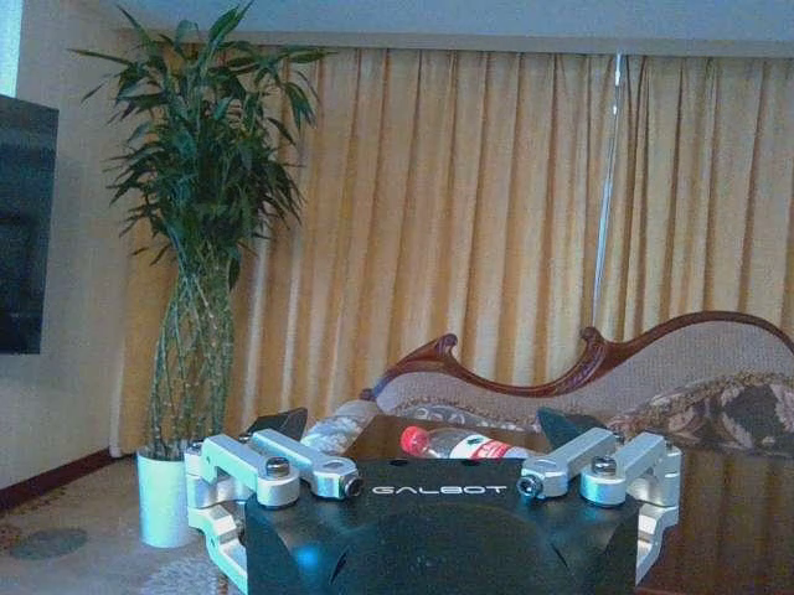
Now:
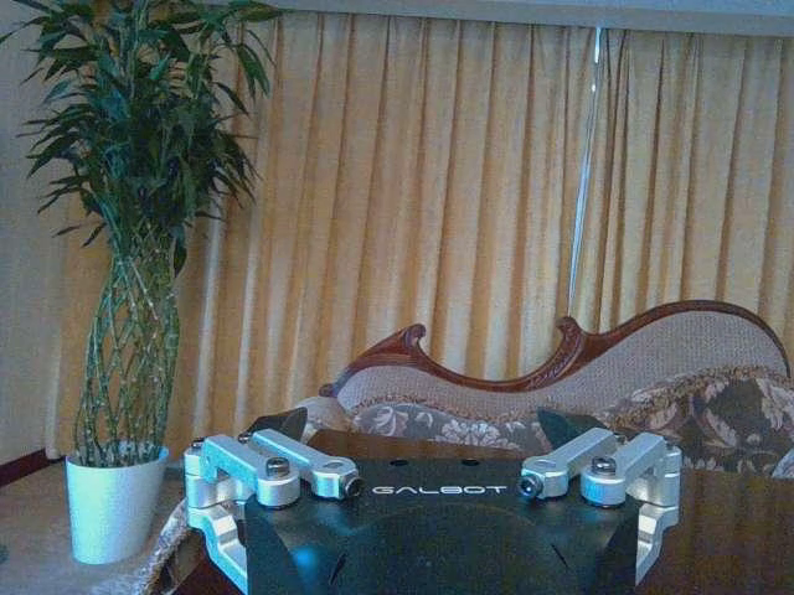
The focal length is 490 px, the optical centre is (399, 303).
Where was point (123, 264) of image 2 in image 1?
[187, 280]
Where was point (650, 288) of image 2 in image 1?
[672, 300]
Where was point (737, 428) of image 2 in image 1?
[752, 431]
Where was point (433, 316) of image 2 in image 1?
[464, 327]
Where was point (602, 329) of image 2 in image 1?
[625, 338]
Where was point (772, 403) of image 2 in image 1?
[786, 407]
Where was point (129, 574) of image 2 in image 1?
[193, 557]
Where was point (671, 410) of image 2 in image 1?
[689, 414]
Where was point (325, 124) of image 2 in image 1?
[363, 150]
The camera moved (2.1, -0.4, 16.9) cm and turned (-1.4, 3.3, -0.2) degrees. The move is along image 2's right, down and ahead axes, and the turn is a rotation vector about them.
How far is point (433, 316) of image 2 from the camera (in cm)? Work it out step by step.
Match in image 1: (464, 327)
Lens distortion: small
With the camera's turn undone = (464, 327) rotated by (1.4, -3.3, 0.2) degrees = (435, 315)
Disparity in x = 435 − 433 = 2 px, too small to triangulate
Depth ≈ 234.1 cm
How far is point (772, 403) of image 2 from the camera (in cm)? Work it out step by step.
Match in image 1: (786, 407)
Lens distortion: small
With the camera's turn undone = (786, 407) rotated by (1.4, -3.3, 0.2) degrees = (740, 392)
Disparity in x = 740 − 772 = -32 px
Pixels from centre = 740 − 399 = 341 px
Depth = (focal length × move right − pixels from centre × move ahead) ÷ disparity = (490 × 2.1 − 341 × 16.9) ÷ (-32) = (1029 − 5762.9) ÷ (-32) = -4733.9 ÷ (-32) = 147.9 cm
